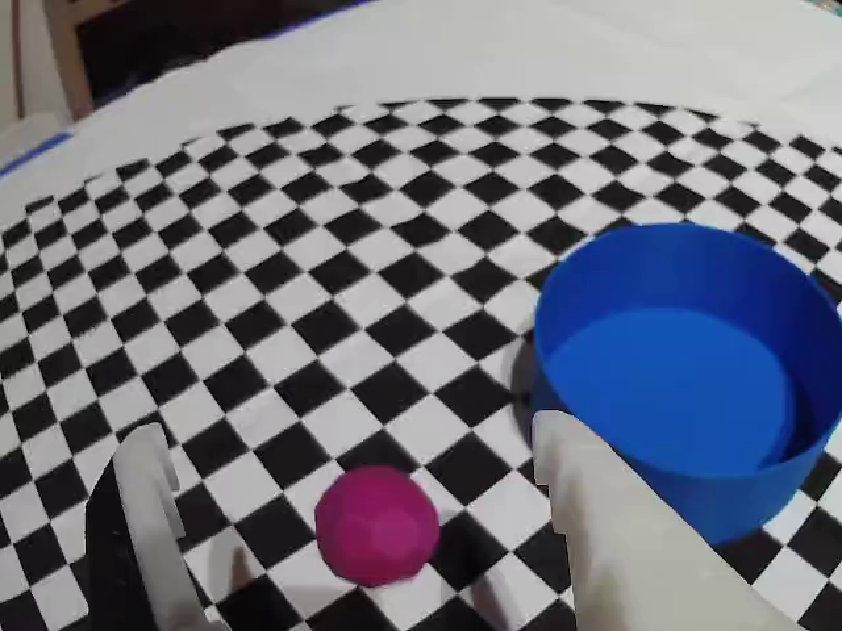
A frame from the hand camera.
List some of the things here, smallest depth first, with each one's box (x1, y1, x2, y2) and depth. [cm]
1. magenta faceted ball: [314, 467, 439, 586], 17.4 cm
2. blue plastic bowl: [533, 223, 842, 544], 24.6 cm

